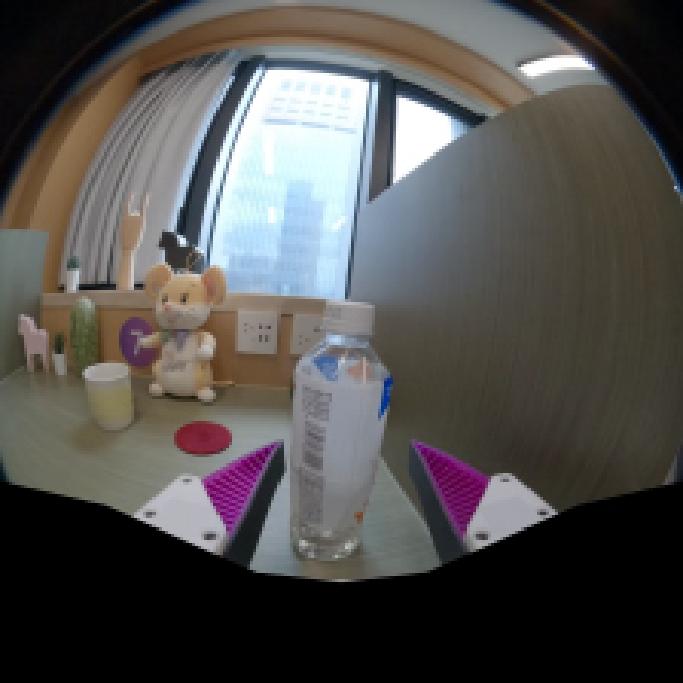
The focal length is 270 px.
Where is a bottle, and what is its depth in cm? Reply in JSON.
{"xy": [343, 388], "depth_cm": 14.3}
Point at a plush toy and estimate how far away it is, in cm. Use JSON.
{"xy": [187, 300], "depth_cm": 41.7}
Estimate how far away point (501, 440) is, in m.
0.152
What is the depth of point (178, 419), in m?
0.369
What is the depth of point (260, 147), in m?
1.001
